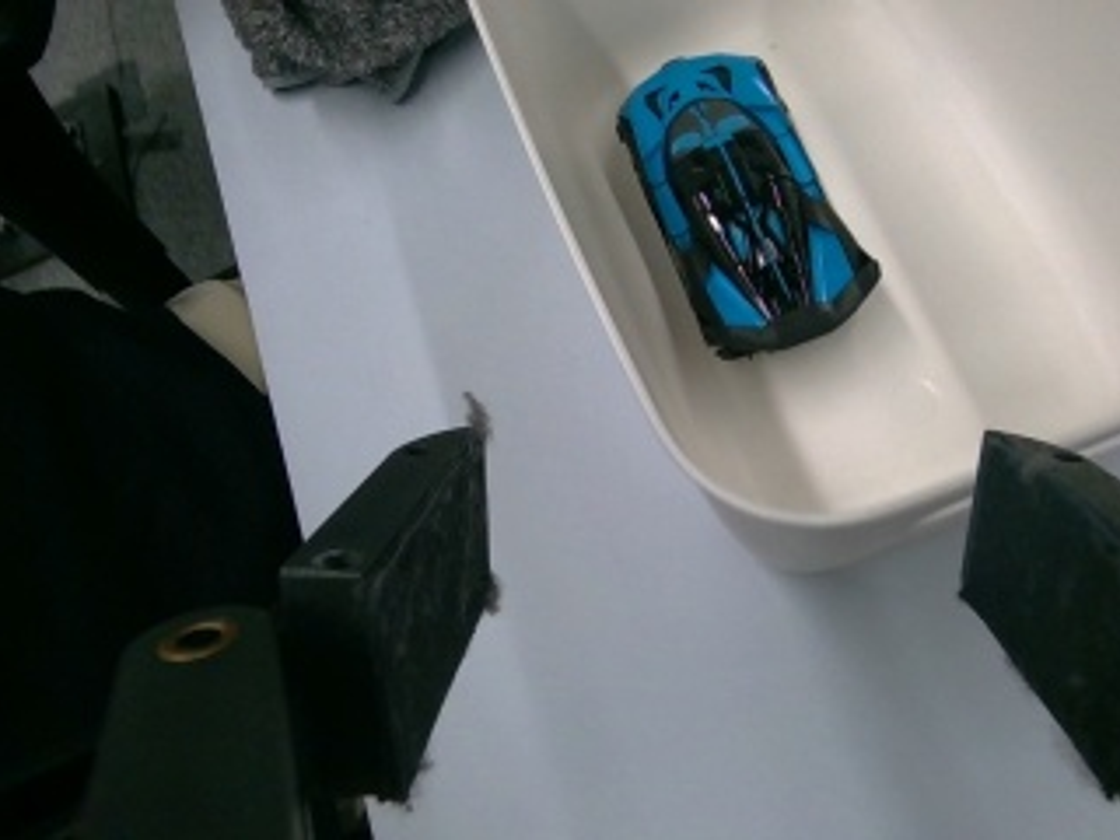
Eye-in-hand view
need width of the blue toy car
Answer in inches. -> I'd say 2.5in.
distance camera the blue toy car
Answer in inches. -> Somewhere near 11.4in.
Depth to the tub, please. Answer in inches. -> About 11.8in.
